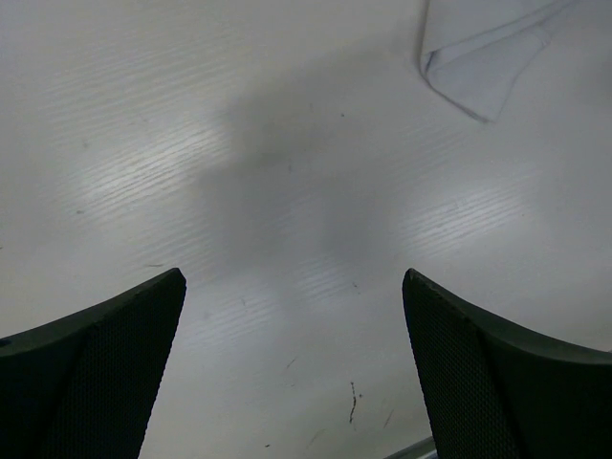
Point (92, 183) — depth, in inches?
9.4 in
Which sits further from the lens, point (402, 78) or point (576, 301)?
point (576, 301)
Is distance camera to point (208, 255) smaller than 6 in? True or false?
false
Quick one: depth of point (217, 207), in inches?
10.0 in
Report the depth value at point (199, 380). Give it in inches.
11.1 in
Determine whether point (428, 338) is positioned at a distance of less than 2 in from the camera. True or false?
false
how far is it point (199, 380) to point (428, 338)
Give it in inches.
8.7 in
